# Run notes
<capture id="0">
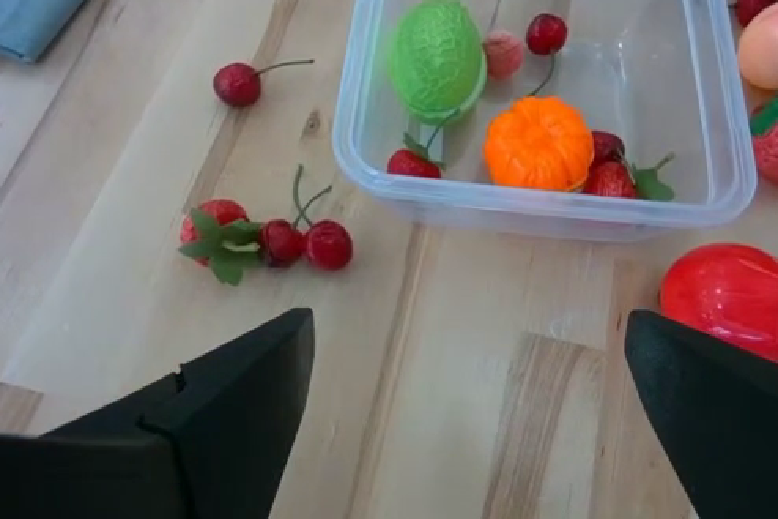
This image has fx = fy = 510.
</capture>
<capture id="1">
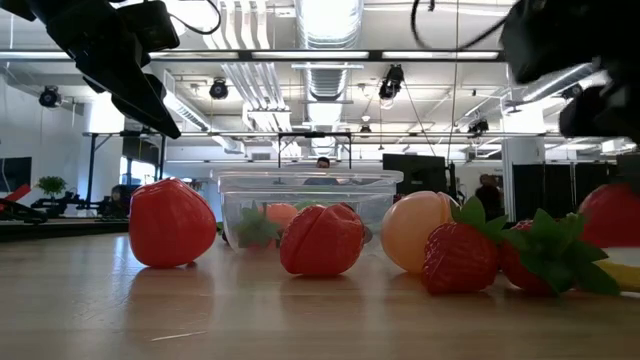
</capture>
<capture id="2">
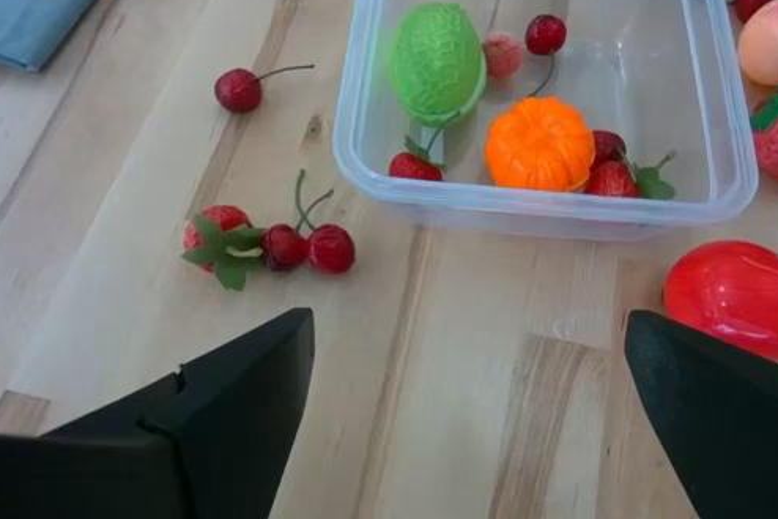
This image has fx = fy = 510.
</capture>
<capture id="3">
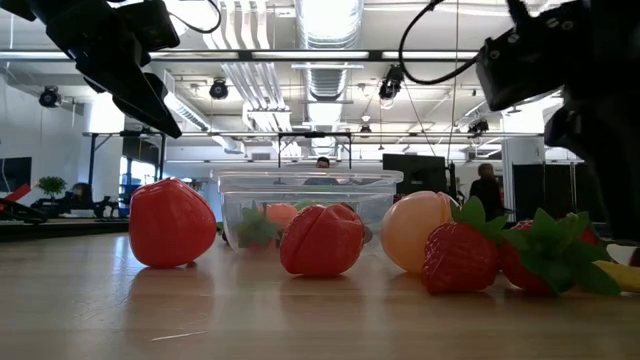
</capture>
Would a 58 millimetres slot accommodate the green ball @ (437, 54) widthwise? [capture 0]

yes

